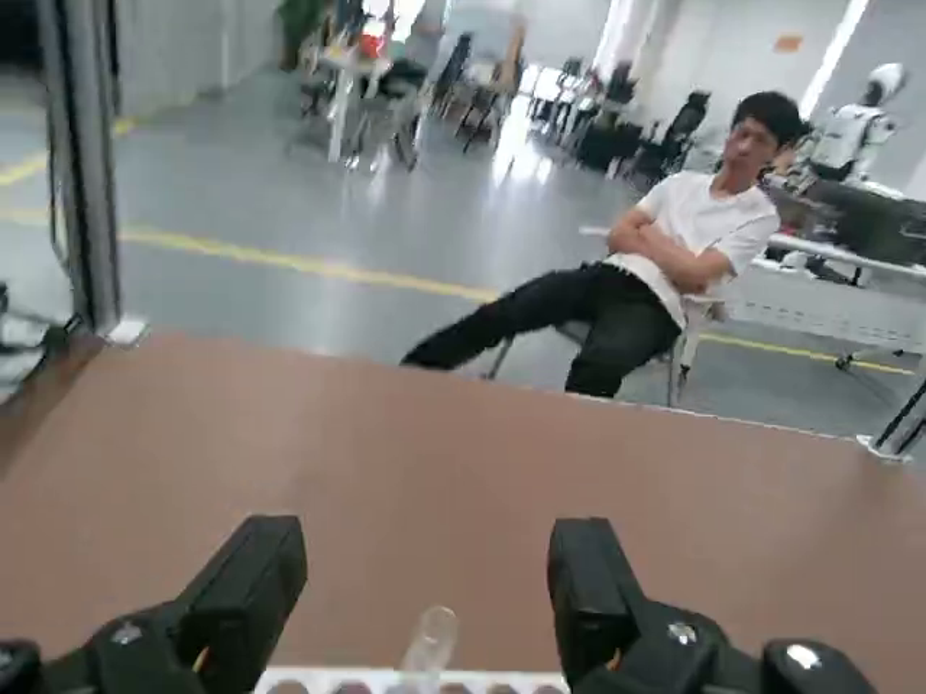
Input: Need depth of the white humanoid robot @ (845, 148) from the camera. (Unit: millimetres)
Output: 3325
